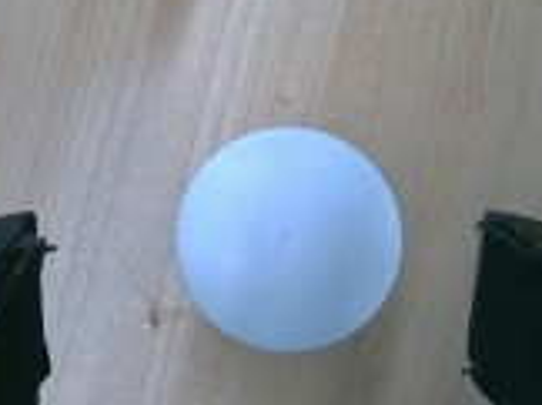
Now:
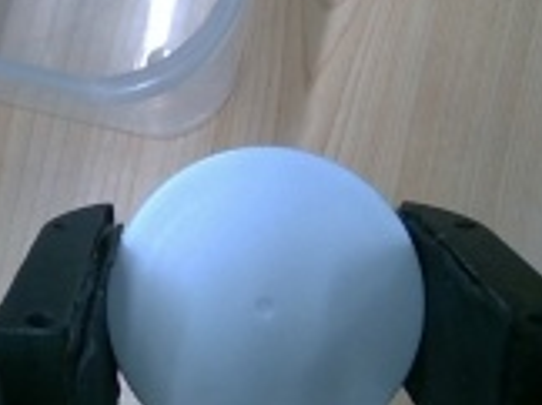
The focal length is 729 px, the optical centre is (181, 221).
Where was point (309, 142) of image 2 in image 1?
out of view
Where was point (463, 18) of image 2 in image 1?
out of view
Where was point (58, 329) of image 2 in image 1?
on the gripper
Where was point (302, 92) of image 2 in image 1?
out of view
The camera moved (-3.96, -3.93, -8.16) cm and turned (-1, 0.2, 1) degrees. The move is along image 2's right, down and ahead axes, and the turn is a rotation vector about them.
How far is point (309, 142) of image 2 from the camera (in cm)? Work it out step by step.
Match in image 1: out of view, so can't triangulate
Estimated depth ≈ 26.7 cm
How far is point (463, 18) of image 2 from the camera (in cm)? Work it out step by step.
Match in image 1: out of view, so can't triangulate
Estimated depth ≈ 26.4 cm
